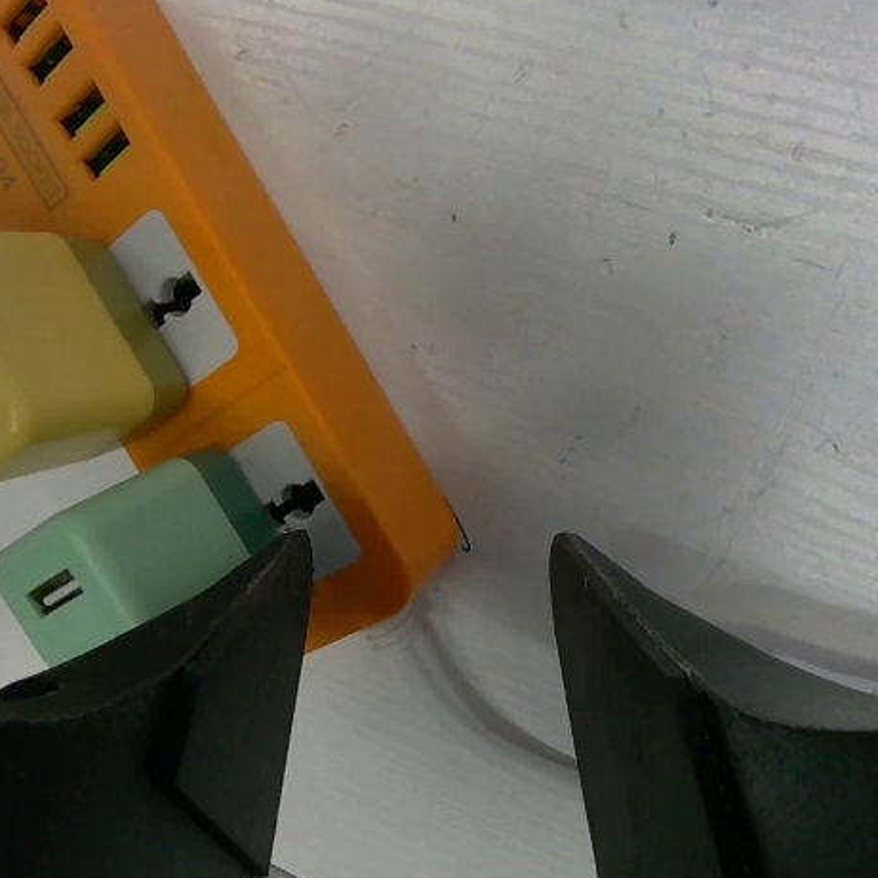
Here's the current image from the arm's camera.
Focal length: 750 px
Operator: If you push the orange socket strip sideways from its right side, as seen from the camera, does it move toward the gripper or away from the gripper?
Robot: Away from the gripper
Operator: Would a small leftward step of the gripper, as seen by the wrist camera, shrink its side-to-side gap to the orange socket strip?
Robot: Yes
Operator: Taking the top-left corner as the origin, which would have the minimum y pixel coordinate, the orange socket strip or the yellow plug at pixel x=21, y=359?
Robot: The orange socket strip
